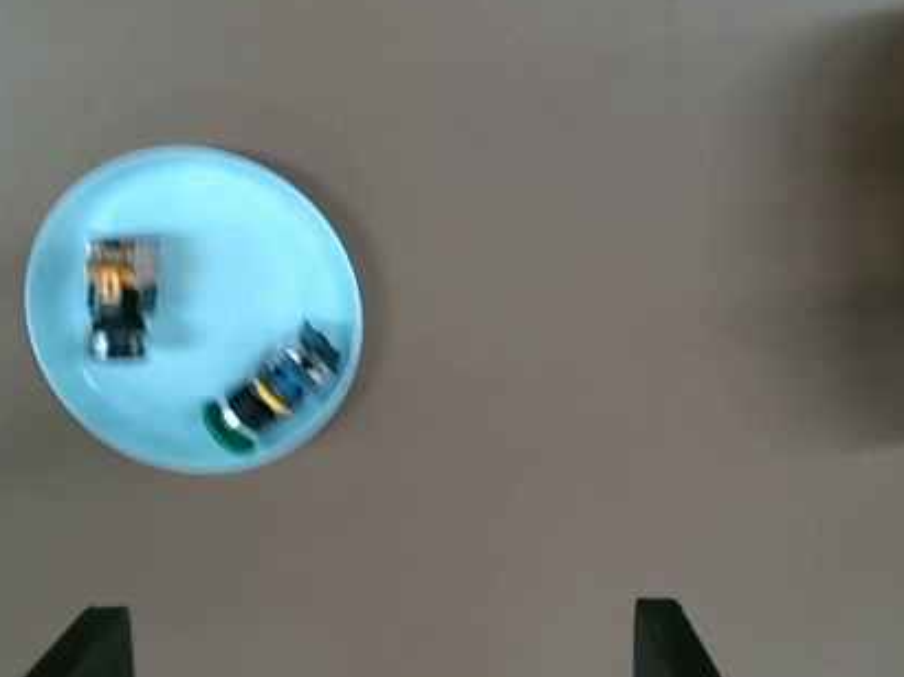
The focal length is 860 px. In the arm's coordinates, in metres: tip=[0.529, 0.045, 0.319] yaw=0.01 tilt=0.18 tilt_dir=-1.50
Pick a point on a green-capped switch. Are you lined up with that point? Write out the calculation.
Green-capped switch: at (269, 401)
Going straight down, the gripper lands at: (416, 255)
Offset right in the image ≈ -0.082 m
Offset up in the image ≈ -0.071 m
Image right, in the arm's axes = (cos(yaw), sin(yaw)) = (cos(0.01), sin(0.01)) = (1.000, 0.010)
Image up, in the arm's axes = (-sin(yaw), cos(yaw)) = (-0.010, 1.000)
Move = offset right · image right + offset up · image up = -0.082 · (1.000, 0.010) + (-0.071) · (-0.010, 1.000) = (-0.081, -0.072) m
Target = tip + move = (0.529, 0.045) + (-0.081, -0.072) = (0.448, -0.027) m
Distance to move = √((-0.081)² + (-0.072)²) = 0.108 m
Lined up (within 0.02 m)? 0.108 ≥ 0.02, so no
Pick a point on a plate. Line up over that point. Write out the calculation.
Plate: at (227, 258)
Going straight down, the gripper lands at: (416, 255)
Offset right in the image ≈ -0.107 m
Offset up in the image ≈ 0.001 m
Image right, in the arm's axes = (cos(yaw), sin(yaw)) = (cos(0.01), sin(0.01)) = (1.000, 0.010)
Image up, in the arm's axes = (-sin(yaw), cos(yaw)) = (-0.010, 1.000)
Move = offset right · image right + offset up · image up = -0.107 · (1.000, 0.010) + 0.001 · (-0.010, 1.000) = (-0.107, 0.000) m
Target = tip + move = (0.529, 0.045) + (-0.107, 0.000) = (0.422, 0.045) m
Distance to move = √((-0.107)² + 0.000²) = 0.107 m
Lined up to begin with (within 0.02 m)? 0.107 ≥ 0.02, so no
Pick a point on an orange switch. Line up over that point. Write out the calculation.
Orange switch: at (124, 295)
Going straight down, the gripper lands at: (416, 255)
Offset right in the image ≈ -0.154 m
Offset up in the image ≈ -0.009 m
Image right, in the arm's axes = (cos(yaw), sin(yaw)) = (cos(0.01), sin(0.01)) = (1.000, 0.010)
Image up, in the arm's axes = (-sin(yaw), cos(yaw)) = (-0.010, 1.000)
Move = offset right · image right + offset up · image up = -0.154 · (1.000, 0.010) + (-0.009) · (-0.010, 1.000) = (-0.154, -0.011) m
Target = tip + move = (0.529, 0.045) + (-0.154, -0.011) = (0.375, 0.034) m
Distance to move = √((-0.154)² + (-0.011)²) = 0.154 m
Lined up to begin with (within 0.02 m)? 0.154 ≥ 0.02, so no
